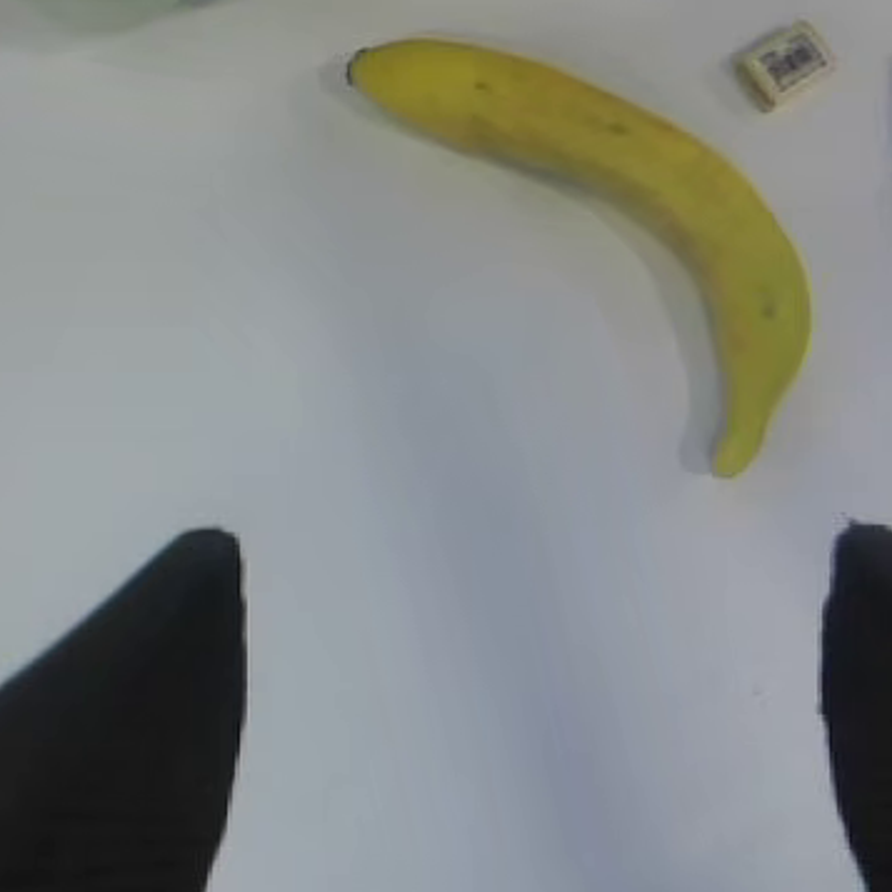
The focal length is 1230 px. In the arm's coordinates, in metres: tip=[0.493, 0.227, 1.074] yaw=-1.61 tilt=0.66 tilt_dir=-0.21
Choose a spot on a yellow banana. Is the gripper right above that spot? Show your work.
Yellow banana: at (623, 196)
Where the gripper would land: (402, 632)
Error right in the image ≈ 0.069 m
Error up in the image ≈ 0.146 m
Image right, in the arm's axes = (cos(yaw), sin(yaw)) = (cos(-1.61), sin(-1.61)) = (-0.039, -0.999)
Image up, in the arm's axes = (-sin(yaw), cos(yaw)) = (0.999, -0.039)
Move = error right × image right + error up × image up = 0.069 × (-0.039, -0.999) + 0.146 × (0.999, -0.039) = (0.143, -0.075) m
Goal = tip + move = (0.493, 0.227) + (0.143, -0.075) = (0.636, 0.152) m
Length of the move = √(0.143² + (-0.075)²) = 0.161 m
Lined up (within 0.02 m)? 0.161 ≥ 0.02, so no
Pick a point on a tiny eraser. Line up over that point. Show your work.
Tiny eraser: at (783, 63)
Where the gripper would land: (402, 632)
Error right in the image ≈ 0.133 m
Error up in the image ≈ 0.206 m
Image right, in the arm's axes = (cos(yaw), sin(yaw)) = (cos(-1.61), sin(-1.61)) = (-0.039, -0.999)
Image up, in the arm's axes = (-sin(yaw), cos(yaw)) = (0.999, -0.039)
Move = error right × image right + error up × image up = 0.133 × (-0.039, -0.999) + 0.206 × (0.999, -0.039) = (0.201, -0.141) m
Goal = tip + move = (0.493, 0.227) + (0.201, -0.141) = (0.694, 0.086) m
Length of the move = √(0.201² + (-0.141)²) = 0.246 m
Already lined up (within 0.02 m)? 0.246 ≥ 0.02, so no
